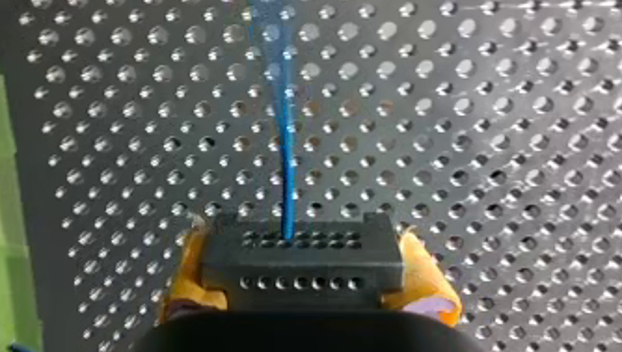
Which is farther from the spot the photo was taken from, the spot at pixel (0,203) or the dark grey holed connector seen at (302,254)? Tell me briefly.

The spot at pixel (0,203) lies farther out.

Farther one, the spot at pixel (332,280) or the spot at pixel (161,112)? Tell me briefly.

The spot at pixel (161,112) is deeper.

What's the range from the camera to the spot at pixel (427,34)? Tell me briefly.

It's 291 mm away.

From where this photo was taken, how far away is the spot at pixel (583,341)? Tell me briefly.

The spot at pixel (583,341) sits about 347 mm away.

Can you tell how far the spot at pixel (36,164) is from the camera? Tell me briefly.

It's about 324 mm away.

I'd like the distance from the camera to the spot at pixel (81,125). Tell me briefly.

Its depth is about 315 mm.

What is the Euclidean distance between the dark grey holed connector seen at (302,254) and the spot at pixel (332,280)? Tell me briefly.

Estimated: 8 mm.

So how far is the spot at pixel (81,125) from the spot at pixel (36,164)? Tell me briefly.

Approximately 38 mm.

